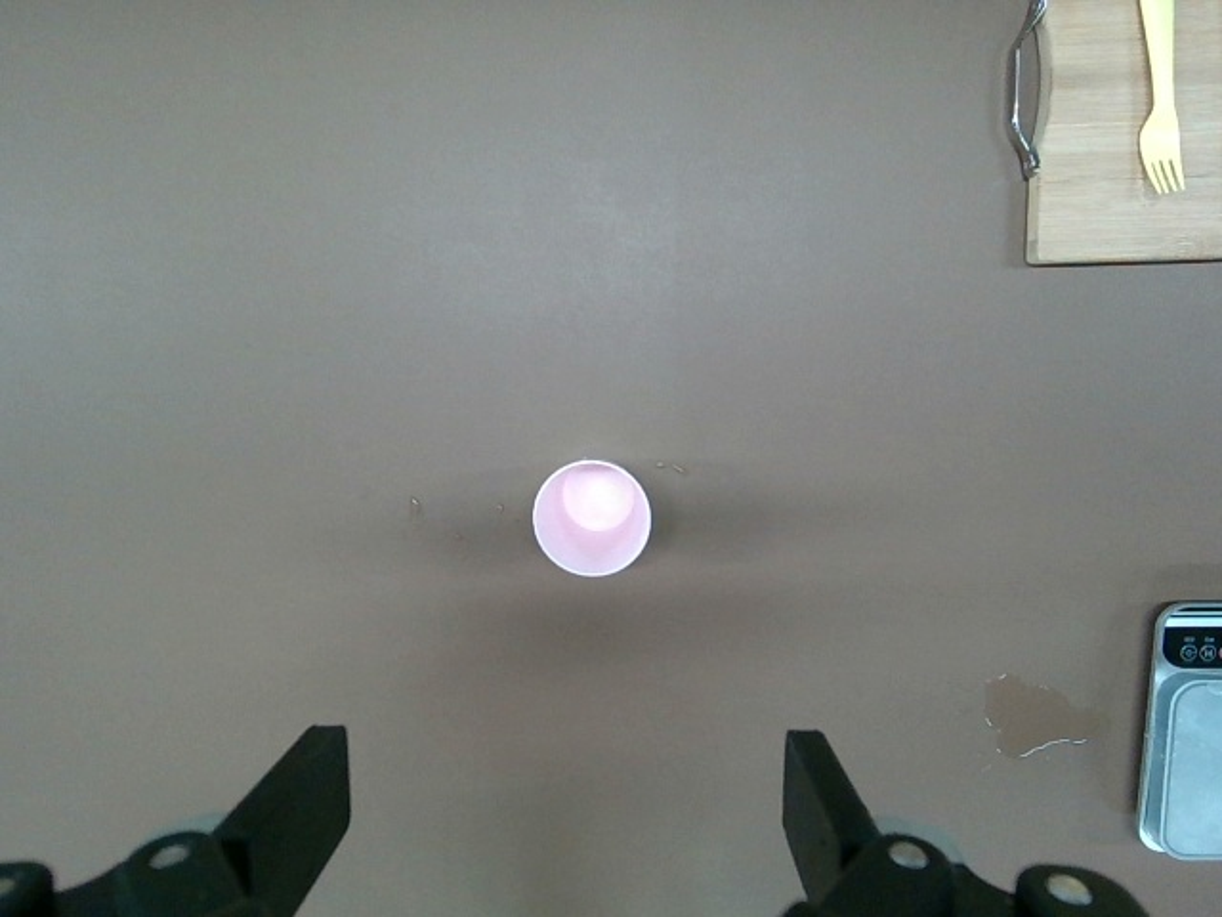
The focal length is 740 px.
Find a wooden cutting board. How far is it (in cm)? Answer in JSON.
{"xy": [1096, 211], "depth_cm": 51.9}
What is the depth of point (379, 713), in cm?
58.6
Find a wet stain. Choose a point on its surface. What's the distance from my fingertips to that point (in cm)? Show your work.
Where the fingertips would meet: pixel (570, 746), depth ≈ 16.4 cm
Wet stain: pixel (1033, 717), depth ≈ 58.2 cm
Ahead = object depth - fingertip depth = 58.2 - 16.4 = 41.8 cm
Right of the fingertips ≈ 34.1 cm
Down from the fingertips ≈ 13.6 cm
Distance = √(ahead² + right² + down²) = √(41.8² + 34.1² + 13.6²) = 55.6 cm
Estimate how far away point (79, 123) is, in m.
0.520
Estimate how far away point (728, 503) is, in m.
0.558
